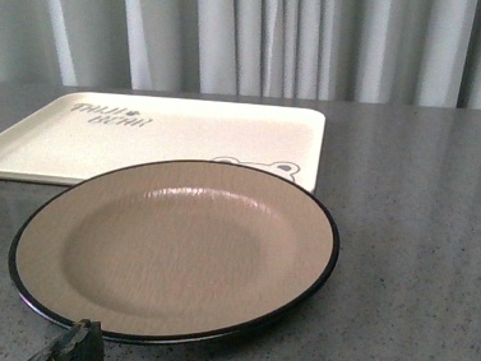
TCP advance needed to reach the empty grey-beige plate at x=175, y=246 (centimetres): 24.8
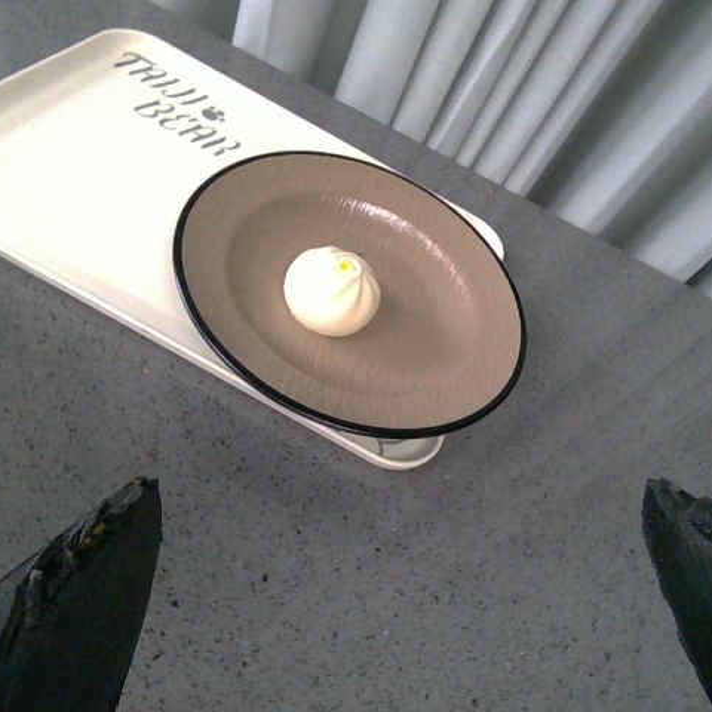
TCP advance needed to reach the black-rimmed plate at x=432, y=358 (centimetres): 24.1
